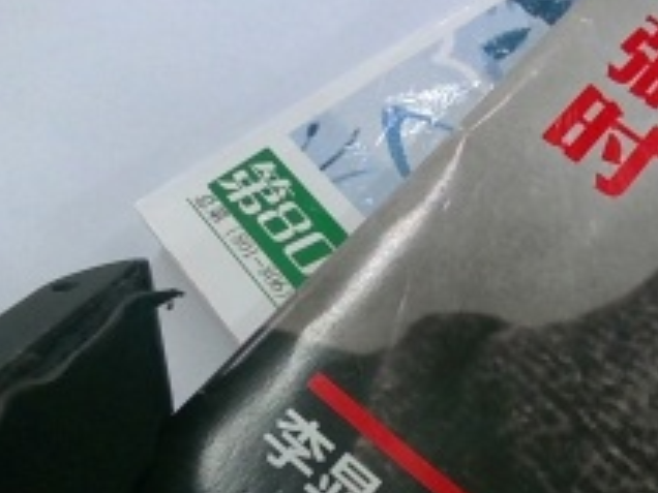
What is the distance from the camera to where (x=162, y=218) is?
0.133 m

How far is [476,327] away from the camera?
87mm

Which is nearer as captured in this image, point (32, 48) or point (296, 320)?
point (296, 320)

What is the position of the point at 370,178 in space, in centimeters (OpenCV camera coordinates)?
(0.9, -1.3, 13.2)

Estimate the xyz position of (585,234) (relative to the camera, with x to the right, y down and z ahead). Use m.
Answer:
(0.036, -0.002, 0.091)

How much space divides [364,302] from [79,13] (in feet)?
0.433

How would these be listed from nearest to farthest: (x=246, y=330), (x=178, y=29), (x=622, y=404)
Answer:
(x=622, y=404), (x=246, y=330), (x=178, y=29)

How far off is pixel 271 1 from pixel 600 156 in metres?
0.110

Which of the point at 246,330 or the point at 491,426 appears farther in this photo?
the point at 246,330

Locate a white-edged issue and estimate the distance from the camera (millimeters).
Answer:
[265, 227], 129 millimeters

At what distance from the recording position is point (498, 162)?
0.322 ft

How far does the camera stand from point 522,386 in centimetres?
8.3

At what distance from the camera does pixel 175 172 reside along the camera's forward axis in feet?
0.522

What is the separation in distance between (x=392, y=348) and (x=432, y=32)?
0.089m

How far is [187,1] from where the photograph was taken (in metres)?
0.183

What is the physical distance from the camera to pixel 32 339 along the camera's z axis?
7.2 centimetres

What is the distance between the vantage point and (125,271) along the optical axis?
87mm
